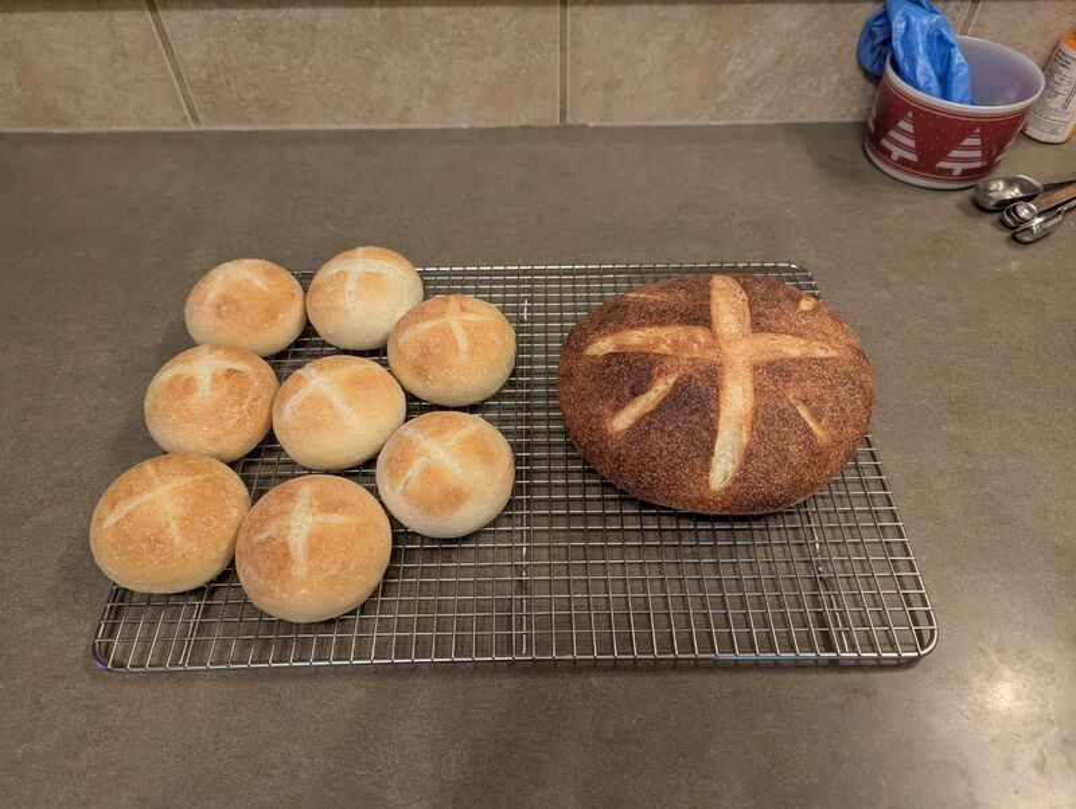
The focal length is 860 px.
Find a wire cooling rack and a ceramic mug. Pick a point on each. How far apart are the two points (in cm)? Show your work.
Wire cooling rack: at (570, 546), depth: about 44.6 cm
Ceramic mug: at (951, 125), depth: about 59.2 cm
Difference in the image plane: about 37.8 cm
Depth difference = 59.2 - 44.6 = 14.6 cm
Straight-line distance = sqrt(difference in the image plane^2 + depth difference^2) = sqrt(37.8^2 + 14.6^2) = 40.5 cm
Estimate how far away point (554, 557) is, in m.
0.444
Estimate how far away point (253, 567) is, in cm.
40.6
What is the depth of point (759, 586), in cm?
43.3
